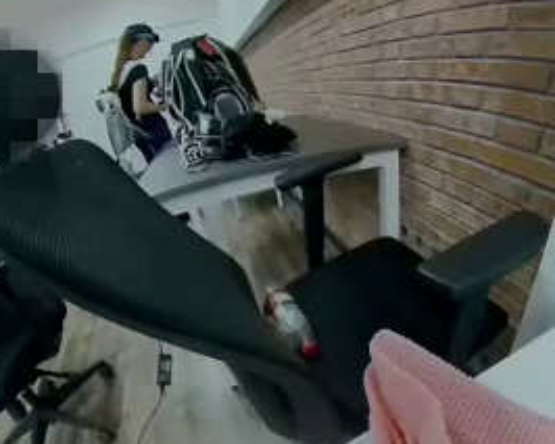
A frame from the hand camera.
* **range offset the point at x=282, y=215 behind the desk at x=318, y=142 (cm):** 142.8
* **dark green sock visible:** nope
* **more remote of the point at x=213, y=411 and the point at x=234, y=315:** point at x=213, y=411
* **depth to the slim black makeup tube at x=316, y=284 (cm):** slim black makeup tube not found
